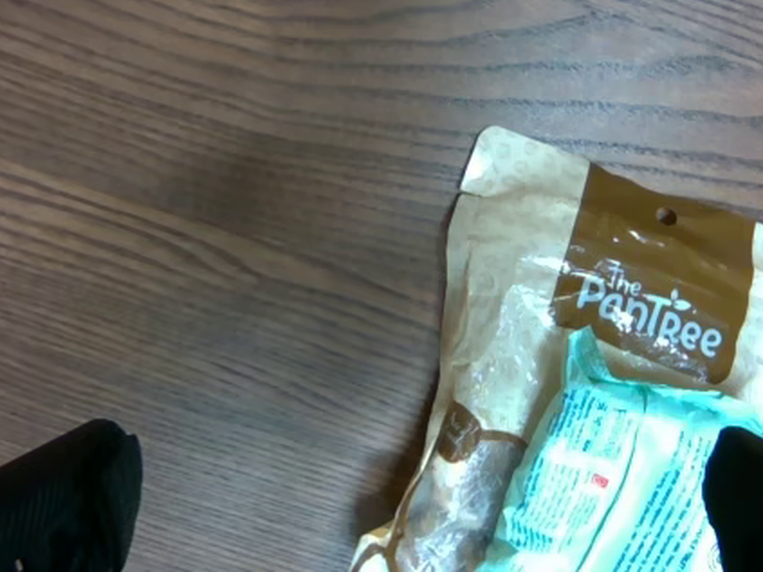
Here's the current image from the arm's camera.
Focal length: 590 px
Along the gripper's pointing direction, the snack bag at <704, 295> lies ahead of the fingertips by 4.4 in.
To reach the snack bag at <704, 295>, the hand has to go right.
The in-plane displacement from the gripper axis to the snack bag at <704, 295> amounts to 4.2 in right and 1.4 in down.
